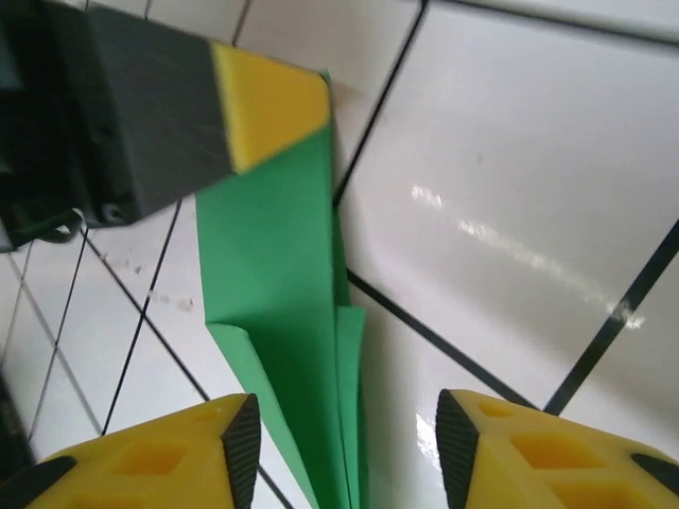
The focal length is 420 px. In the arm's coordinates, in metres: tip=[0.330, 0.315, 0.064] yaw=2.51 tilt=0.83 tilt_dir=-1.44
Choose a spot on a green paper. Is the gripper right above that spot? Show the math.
Green paper: at (281, 320)
Where the gripper would land: (447, 377)
Error right in the image ≈ -0.067 m
Error up in the image ≈ 0.018 m
Image right, in the arm's axes = (cos(yaw), sin(yaw)) = (cos(2.51), sin(2.51)) = (-0.807, 0.590)
Image up, in the arm's axes = (-sin(yaw), cos(yaw)) = (-0.590, -0.807)
Move = error right × image right + error up × image up = -0.067 × (-0.807, 0.590) + 0.018 × (-0.590, -0.807) = (0.043, -0.054) m
Target = tip + move = (0.330, 0.315) + (0.043, -0.054) = (0.373, 0.261) m
Length of the move = √(0.043² + (-0.054)²) = 0.069 m
Lined up (within 0.02 m)? 0.069 ≥ 0.02, so no
